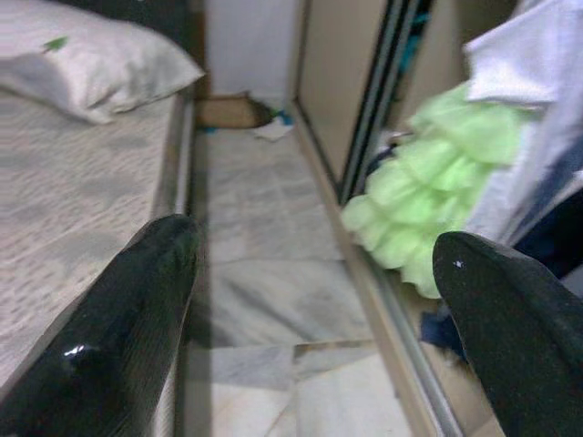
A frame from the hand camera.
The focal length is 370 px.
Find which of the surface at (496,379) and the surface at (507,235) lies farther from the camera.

The surface at (507,235).

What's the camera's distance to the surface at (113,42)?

About 80.7 cm.

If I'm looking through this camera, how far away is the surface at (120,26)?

About 86.3 cm.

